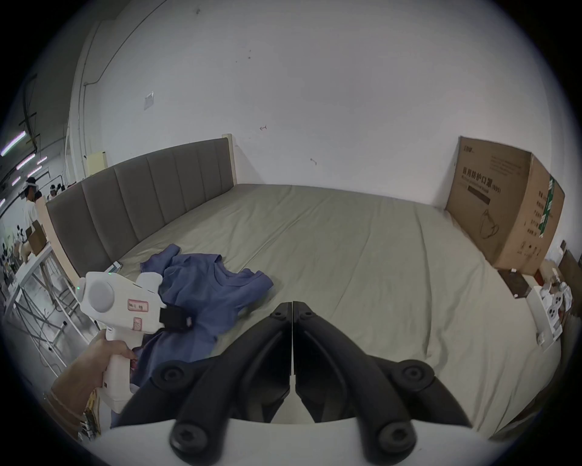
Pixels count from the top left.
**Question:** From this vantage point, how far off is the spot at <230, 261> (centimetres)? A rough figure will do. Use a full sentence.
**Answer:** Measured from the camera, the spot at <230, 261> is 47 cm away.

**Question:** Please report the distance between the lens and the spot at <267, 262>. Use centimetres. A rough figure will do. Use a full sentence.
**Answer:** Measured from the camera, the spot at <267, 262> is 47 cm away.

**Question:** What's the 3D distance the spot at <307, 130> to the spot at <142, 205> (centimetres)? A rough figure will do. Use a full sentence.
**Answer:** The direct distance between the spot at <307, 130> and the spot at <142, 205> works out to 96 cm.

**Question:** Which is at less depth: the spot at <352, 216> or the spot at <234, 302>? Use a full sentence.
**Answer:** In this photo, of the spot at <352, 216> and the spot at <234, 302>, the one closer to the camera is the spot at <234, 302>.

**Question:** Tell me the depth offset from the spot at <390, 320> to the spot at <307, 130>. Use centimetres. A rough figure will do. Use a full sentence.
**Answer:** The spot at <307, 130> is farther from the camera than the spot at <390, 320> by 63 cm.

**Question:** What's the as-the-crow-flies distance from the spot at <352, 216> to the spot at <234, 302> (centimetres)? A rough figure will do. Use a full sentence.
**Answer:** The actual distance between the spot at <352, 216> and the spot at <234, 302> is close to 57 cm.

**Question:** How far do you reckon the spot at <267, 262> is from the spot at <230, 261> (centimetres)? A rough figure will do. Use a full sentence.
**Answer:** The segment joining the spot at <267, 262> and the spot at <230, 261> has a length of 11 cm.

**Question:** distance from camera to the spot at <142, 205> (centimetres)? A rough figure will do. Use a full sentence.
**Answer:** Relative to the camera, the spot at <142, 205> sits at a depth of 56 cm.

